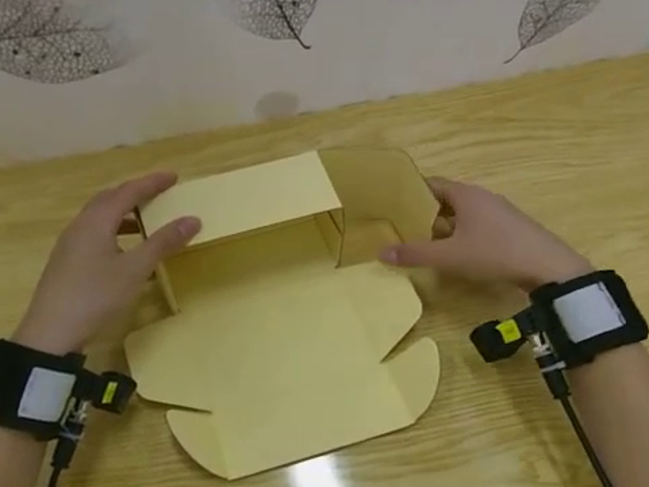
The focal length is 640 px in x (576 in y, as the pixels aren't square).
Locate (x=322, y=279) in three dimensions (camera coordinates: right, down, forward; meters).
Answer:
(-0.002, 0.035, 0.545)

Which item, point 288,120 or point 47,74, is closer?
point 47,74

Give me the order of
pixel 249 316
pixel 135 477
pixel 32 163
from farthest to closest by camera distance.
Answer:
pixel 32 163 > pixel 249 316 > pixel 135 477

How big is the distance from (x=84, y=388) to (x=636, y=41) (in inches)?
24.85

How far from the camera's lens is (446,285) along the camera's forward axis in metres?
0.544

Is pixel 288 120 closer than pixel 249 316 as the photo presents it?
No

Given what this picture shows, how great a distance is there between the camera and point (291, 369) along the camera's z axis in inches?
19.41

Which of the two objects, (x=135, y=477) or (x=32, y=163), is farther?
(x=32, y=163)

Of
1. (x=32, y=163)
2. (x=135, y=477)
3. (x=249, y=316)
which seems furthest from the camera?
(x=32, y=163)

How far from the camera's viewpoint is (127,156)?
2.027ft

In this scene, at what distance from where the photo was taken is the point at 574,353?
41.3 cm

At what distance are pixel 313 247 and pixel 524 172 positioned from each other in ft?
0.699

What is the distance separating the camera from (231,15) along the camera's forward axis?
521mm

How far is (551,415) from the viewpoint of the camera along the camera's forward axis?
479 millimetres

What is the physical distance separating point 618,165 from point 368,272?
0.870 ft

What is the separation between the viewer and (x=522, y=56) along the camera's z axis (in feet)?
2.195

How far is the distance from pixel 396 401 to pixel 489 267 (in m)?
0.130

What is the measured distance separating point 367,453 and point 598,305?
0.634 feet

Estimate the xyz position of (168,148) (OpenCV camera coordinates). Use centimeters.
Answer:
(-15.1, -10.1, 62.3)

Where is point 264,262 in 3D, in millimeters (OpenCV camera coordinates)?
(-52, 19, 551)

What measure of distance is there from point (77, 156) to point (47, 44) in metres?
0.140

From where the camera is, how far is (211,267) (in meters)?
0.542

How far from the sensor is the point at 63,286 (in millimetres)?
381
